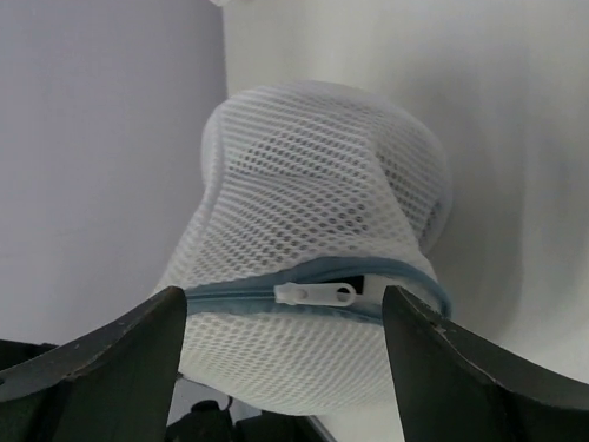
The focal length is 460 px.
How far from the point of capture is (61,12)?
65.4 cm

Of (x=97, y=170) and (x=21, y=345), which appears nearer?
(x=21, y=345)

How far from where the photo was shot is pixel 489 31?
22.3 centimetres

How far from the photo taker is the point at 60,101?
2.195 feet

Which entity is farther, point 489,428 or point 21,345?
point 21,345

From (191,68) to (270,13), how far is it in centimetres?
27.7

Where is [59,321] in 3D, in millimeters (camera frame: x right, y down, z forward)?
(-364, 155, 707)

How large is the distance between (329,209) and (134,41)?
628 millimetres

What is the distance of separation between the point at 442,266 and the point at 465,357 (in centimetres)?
19.1

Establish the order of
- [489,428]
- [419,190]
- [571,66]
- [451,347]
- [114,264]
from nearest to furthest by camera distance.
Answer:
1. [489,428]
2. [451,347]
3. [571,66]
4. [419,190]
5. [114,264]

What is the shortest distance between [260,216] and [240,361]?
62 millimetres

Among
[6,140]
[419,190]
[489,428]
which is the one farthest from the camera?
[6,140]

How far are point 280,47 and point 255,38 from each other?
86 mm

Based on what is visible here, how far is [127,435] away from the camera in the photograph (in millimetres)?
93

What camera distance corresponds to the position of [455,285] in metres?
0.261

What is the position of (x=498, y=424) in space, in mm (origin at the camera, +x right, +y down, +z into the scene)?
(31, 30, 68)

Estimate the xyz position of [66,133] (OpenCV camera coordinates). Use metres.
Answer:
(-0.334, -0.128, 0.677)

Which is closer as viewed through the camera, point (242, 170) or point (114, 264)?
point (242, 170)

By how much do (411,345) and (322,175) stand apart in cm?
9.6

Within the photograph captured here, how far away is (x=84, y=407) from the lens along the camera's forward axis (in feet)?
0.243

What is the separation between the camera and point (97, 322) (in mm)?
729

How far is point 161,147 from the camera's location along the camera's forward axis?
0.730 meters

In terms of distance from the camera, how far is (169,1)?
0.705 m
